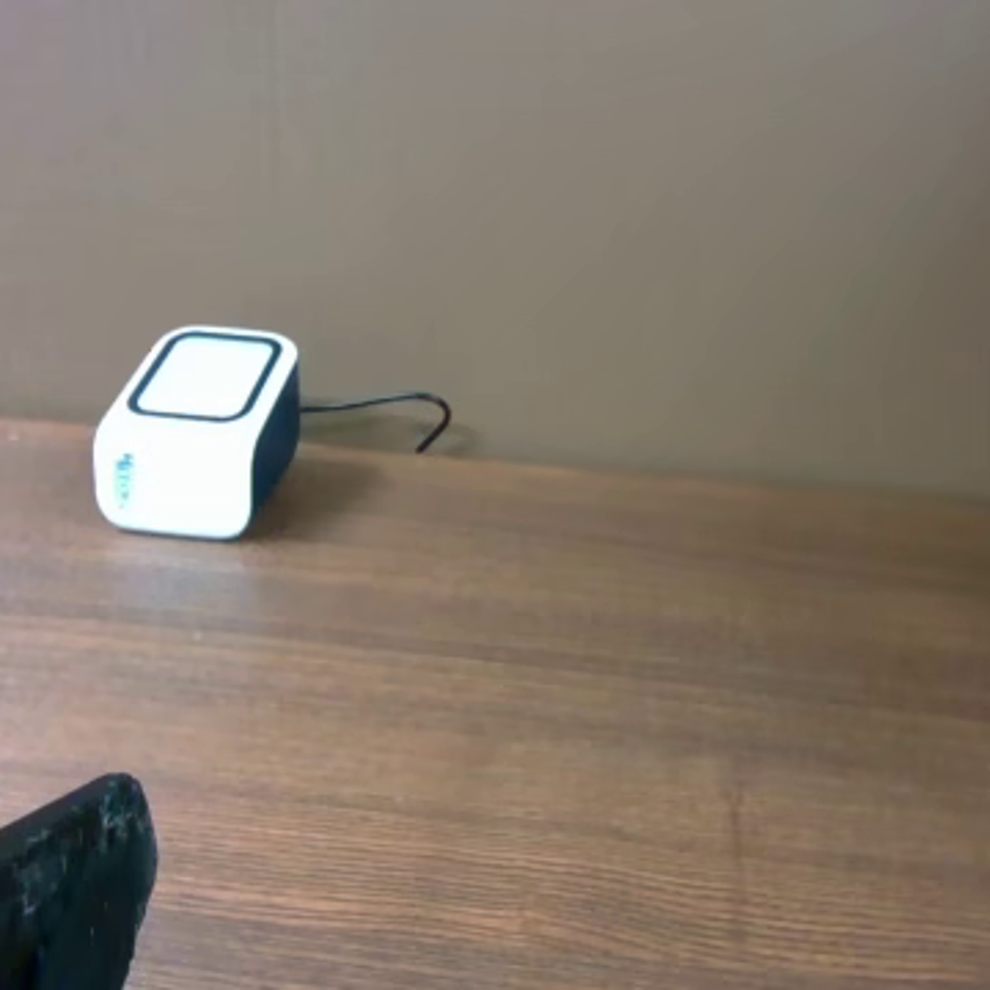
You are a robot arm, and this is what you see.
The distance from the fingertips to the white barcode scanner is 450 mm.
